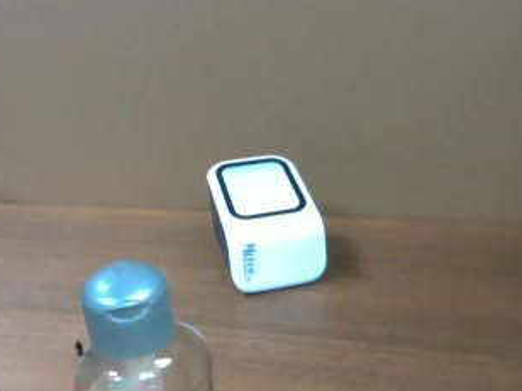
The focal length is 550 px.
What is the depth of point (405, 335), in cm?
42.8
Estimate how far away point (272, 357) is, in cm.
41.0
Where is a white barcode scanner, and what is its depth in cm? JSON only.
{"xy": [268, 222], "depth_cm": 48.3}
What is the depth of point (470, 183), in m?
0.59
